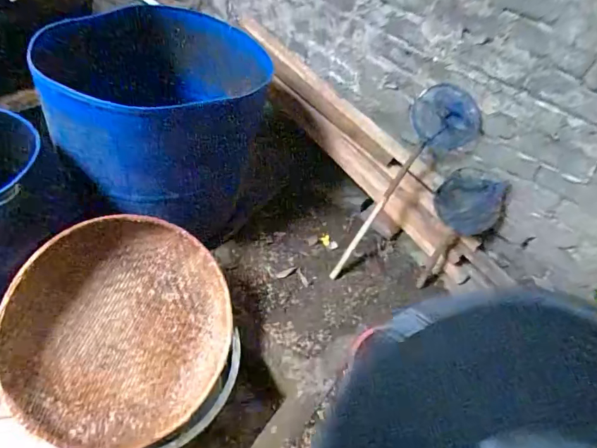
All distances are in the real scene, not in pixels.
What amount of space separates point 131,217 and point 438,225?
1111 millimetres

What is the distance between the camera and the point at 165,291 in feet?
3.917

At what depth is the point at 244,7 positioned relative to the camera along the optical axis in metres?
1.818

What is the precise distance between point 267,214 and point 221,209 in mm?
194

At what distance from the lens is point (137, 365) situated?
1123 mm

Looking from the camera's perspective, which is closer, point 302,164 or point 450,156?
point 450,156

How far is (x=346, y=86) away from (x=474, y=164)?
0.571 meters

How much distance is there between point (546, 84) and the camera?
1.143m

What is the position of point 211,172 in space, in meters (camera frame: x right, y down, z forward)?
(-0.317, -0.190, 1.478)

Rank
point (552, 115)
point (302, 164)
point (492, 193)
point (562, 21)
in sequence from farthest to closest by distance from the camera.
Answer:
point (302, 164), point (492, 193), point (552, 115), point (562, 21)

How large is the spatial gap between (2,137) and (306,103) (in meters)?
1.077

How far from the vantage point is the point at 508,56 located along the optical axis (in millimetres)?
1158

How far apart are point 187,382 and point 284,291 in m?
0.465

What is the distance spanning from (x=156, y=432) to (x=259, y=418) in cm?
33.8

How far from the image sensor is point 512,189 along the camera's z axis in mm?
1375

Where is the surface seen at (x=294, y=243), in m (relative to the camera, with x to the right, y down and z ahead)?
(-0.013, 0.071, 1.628)

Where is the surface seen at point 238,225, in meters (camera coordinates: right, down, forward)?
(-0.243, 0.001, 1.673)

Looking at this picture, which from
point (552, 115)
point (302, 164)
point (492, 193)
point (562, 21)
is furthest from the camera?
point (302, 164)

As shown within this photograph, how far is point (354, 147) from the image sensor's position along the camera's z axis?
1.624 m

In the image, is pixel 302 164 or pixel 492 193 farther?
pixel 302 164

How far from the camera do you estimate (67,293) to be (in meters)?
1.043

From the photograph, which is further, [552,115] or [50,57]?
[50,57]

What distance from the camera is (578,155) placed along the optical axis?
1.185 metres
